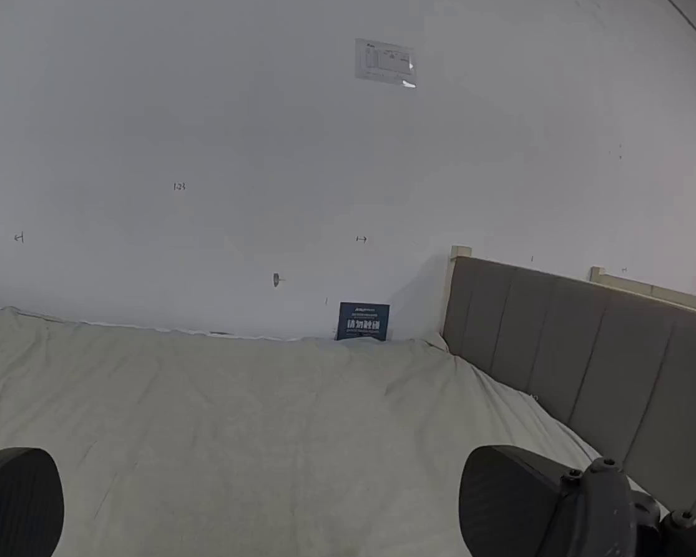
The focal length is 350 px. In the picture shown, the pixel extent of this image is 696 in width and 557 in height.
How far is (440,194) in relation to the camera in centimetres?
123.3

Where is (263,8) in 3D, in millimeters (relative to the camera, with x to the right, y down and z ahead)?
(-241, -950, 987)

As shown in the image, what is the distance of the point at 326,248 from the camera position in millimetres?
1167

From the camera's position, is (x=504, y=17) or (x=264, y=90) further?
(x=504, y=17)

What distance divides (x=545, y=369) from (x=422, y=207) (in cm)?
71.1

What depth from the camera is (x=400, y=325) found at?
126.6cm

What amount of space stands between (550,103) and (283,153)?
1.19 meters

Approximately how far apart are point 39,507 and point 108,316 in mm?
1220

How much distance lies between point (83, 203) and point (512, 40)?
5.958 ft

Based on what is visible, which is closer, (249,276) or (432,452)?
(432,452)

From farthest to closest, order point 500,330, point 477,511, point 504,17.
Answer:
point 504,17 → point 500,330 → point 477,511

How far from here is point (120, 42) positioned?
877 millimetres

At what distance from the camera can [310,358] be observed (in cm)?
94.6

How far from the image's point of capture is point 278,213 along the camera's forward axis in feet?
3.65

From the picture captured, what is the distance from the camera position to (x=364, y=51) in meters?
1.10

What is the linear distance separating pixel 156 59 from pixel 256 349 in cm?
102.2

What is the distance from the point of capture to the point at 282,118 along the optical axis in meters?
1.07

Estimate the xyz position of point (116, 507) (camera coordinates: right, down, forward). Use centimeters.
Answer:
(-26.3, 28.6, 30.6)

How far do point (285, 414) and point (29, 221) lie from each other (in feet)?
3.74

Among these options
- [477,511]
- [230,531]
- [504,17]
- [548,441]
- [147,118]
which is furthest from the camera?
[504,17]

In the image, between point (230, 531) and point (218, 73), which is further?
point (218, 73)

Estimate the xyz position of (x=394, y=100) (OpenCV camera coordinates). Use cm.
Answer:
(18.5, -61.4, 114.8)

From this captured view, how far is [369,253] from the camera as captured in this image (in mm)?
1204
